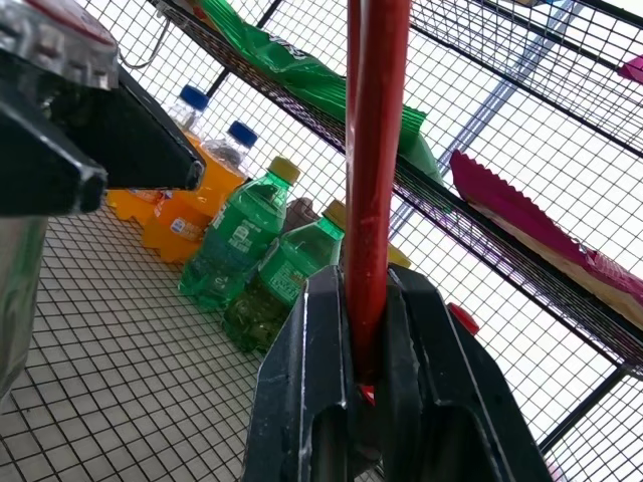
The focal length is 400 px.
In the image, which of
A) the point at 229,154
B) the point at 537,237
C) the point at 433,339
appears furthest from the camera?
the point at 229,154

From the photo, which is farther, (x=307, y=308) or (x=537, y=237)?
(x=537, y=237)

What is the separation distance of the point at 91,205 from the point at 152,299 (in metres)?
0.319

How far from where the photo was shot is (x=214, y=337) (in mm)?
364

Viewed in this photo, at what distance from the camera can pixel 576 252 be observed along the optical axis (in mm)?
155

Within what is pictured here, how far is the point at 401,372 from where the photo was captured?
0.207 feet

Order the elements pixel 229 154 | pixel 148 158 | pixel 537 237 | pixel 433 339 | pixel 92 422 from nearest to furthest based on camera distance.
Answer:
pixel 433 339 → pixel 148 158 → pixel 537 237 → pixel 92 422 → pixel 229 154

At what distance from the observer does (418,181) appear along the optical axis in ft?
0.682

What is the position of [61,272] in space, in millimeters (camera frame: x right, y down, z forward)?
(-200, 27, 307)

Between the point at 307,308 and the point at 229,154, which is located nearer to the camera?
the point at 307,308

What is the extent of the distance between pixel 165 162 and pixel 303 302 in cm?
6.3

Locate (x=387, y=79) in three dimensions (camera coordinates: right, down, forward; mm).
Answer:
(11, -25, 61)

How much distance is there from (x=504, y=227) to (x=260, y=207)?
24.5 centimetres

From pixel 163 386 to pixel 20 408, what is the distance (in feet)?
0.288

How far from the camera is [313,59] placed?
230 millimetres

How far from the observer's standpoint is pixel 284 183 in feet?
1.266

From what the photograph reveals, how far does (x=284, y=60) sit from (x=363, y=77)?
0.187 meters

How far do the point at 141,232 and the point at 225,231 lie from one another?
0.136m

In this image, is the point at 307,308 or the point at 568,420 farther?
the point at 568,420

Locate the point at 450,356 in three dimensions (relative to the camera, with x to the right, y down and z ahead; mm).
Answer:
(22, 19, 64)

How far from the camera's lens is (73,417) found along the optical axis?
213mm

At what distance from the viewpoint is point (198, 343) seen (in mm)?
340

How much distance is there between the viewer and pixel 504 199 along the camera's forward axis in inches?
6.50
